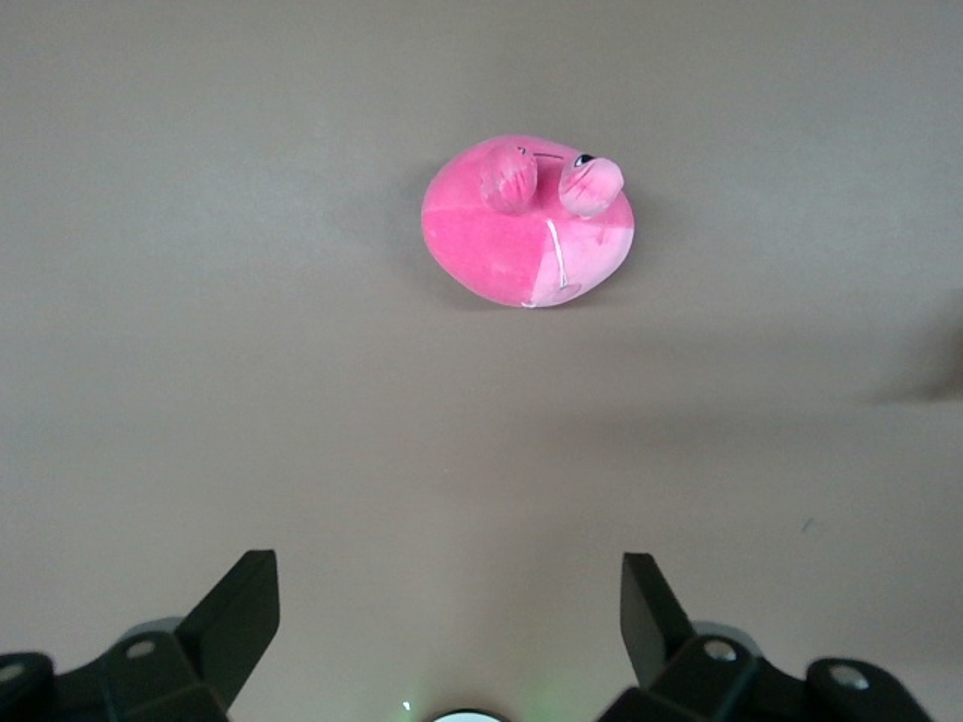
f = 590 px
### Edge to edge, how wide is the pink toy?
approximately 7 inches

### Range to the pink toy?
approximately 18 inches

